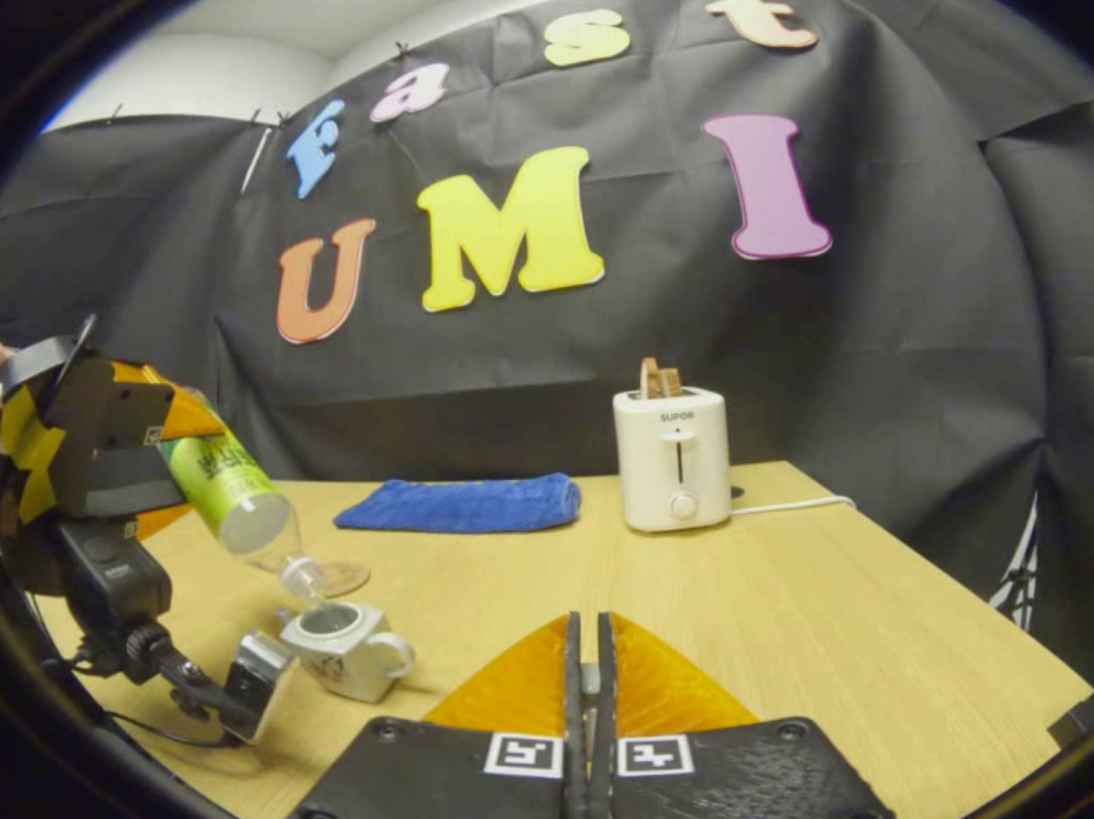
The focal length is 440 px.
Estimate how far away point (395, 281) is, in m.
0.786
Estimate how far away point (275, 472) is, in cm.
91.0
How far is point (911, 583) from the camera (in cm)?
27.5
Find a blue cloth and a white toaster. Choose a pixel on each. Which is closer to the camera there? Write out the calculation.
Blue cloth: pixel (460, 506), depth ~ 58.3 cm
White toaster: pixel (668, 428), depth ~ 45.7 cm
Depths: 45.7 < 58.3
Closer to the camera: white toaster
